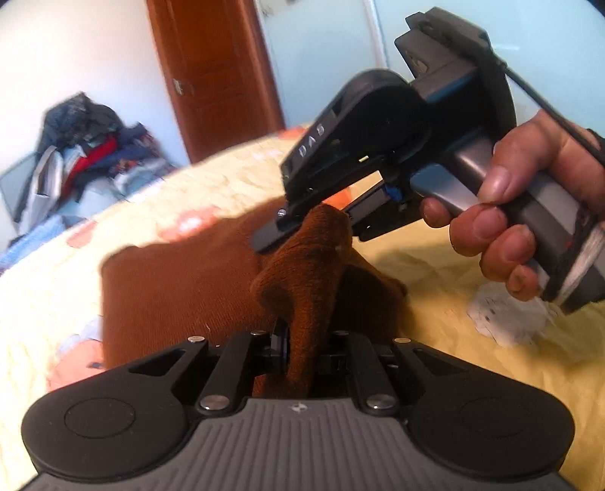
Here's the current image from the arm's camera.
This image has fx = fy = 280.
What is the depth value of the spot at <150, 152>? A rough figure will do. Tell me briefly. 1.8 m from the camera.
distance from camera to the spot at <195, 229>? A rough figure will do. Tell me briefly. 0.4 m, roughly.
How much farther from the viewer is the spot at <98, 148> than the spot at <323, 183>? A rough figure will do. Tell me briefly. Close to 1.3 m.
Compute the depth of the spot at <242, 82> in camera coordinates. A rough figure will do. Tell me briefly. About 2.2 m from the camera.
